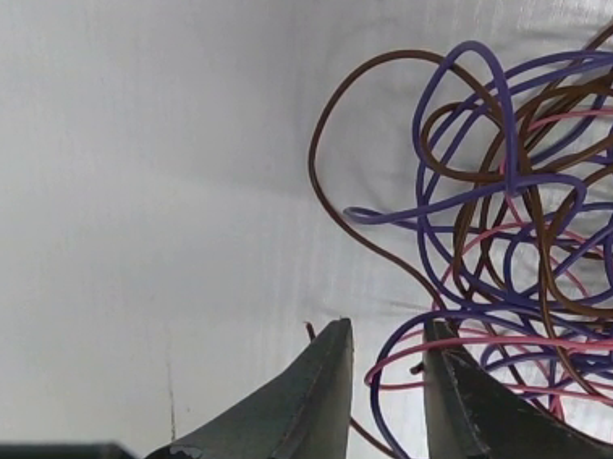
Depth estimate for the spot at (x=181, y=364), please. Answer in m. ~0.22 metres
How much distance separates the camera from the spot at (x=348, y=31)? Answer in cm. ~16 centimetres
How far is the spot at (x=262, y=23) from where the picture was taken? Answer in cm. ~17 centimetres
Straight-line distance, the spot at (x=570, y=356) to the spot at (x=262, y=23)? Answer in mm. ~124 millimetres
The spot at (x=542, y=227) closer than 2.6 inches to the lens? no
